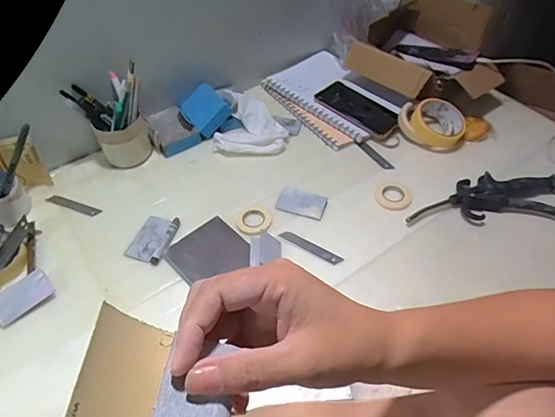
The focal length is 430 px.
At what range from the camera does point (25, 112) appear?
0.72 m

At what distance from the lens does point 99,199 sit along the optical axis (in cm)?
69.7

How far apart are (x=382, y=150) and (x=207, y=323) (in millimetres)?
595

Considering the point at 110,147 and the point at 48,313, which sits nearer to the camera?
the point at 48,313

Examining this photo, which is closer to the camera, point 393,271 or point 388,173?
point 393,271

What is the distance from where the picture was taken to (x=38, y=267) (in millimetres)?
605

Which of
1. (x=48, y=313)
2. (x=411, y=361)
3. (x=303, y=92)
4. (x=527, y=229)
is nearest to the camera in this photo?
(x=411, y=361)

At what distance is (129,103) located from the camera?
2.180 ft

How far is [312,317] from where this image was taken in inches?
8.61

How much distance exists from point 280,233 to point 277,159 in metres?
0.15

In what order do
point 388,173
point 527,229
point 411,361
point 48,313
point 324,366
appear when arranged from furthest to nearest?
point 388,173 > point 527,229 > point 48,313 > point 411,361 > point 324,366

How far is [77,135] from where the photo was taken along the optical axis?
74.7 centimetres

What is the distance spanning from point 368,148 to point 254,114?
216mm

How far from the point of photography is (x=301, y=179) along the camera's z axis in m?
0.70

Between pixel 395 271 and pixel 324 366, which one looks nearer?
pixel 324 366

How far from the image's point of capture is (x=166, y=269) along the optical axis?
60.1 centimetres

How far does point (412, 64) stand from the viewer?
0.75m

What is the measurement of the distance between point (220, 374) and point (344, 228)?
1.503 ft

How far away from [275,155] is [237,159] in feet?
0.21

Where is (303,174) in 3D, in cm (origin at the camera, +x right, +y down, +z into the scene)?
(4.3, -5.5, 70.6)

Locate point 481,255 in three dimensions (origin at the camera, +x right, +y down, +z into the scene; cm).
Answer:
(29.4, 6.8, 62.1)

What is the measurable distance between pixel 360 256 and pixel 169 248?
0.27 metres

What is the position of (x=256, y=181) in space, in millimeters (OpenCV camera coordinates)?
(-35, -44, 701)
